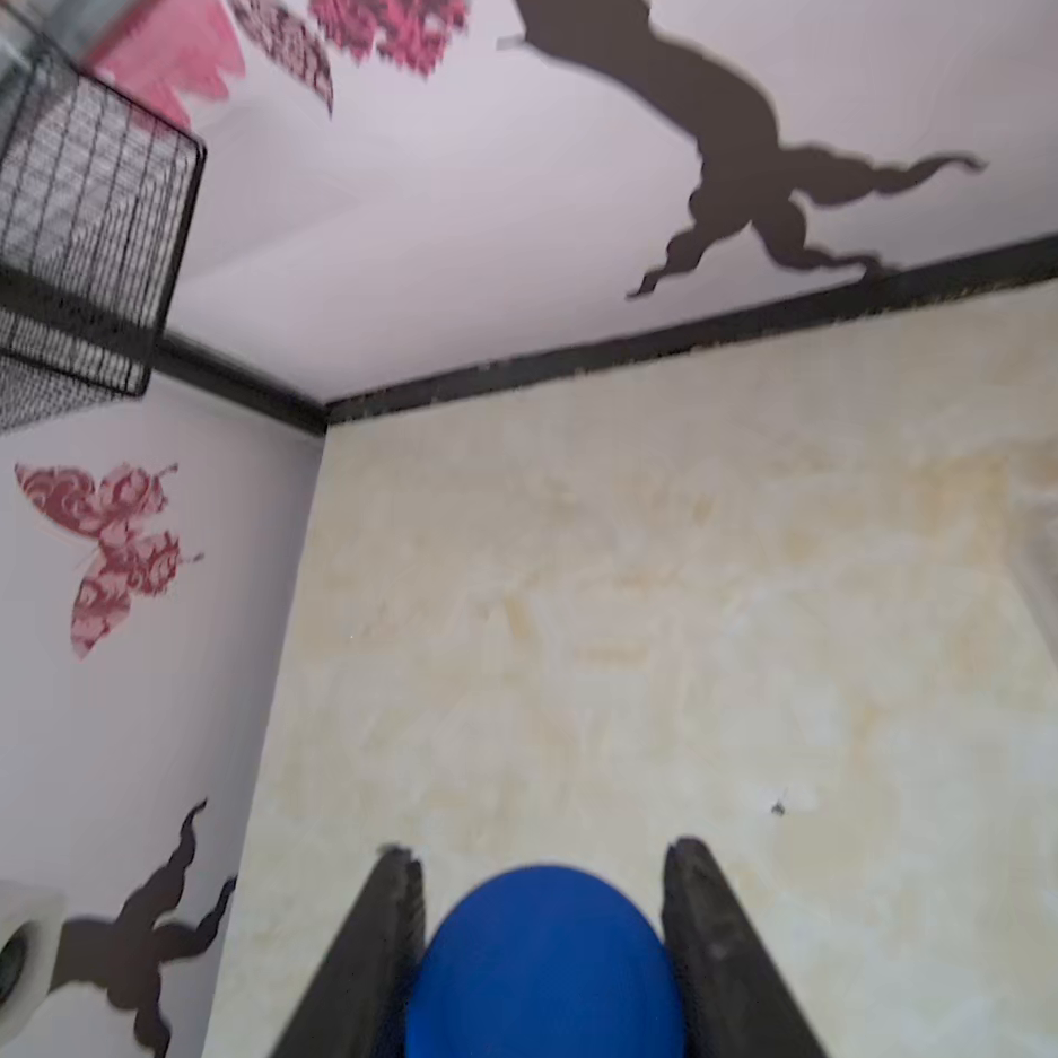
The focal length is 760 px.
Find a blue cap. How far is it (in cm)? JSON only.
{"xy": [542, 1031], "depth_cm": 7.2}
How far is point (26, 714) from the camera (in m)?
0.668
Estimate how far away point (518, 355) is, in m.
0.731
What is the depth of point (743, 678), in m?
0.485
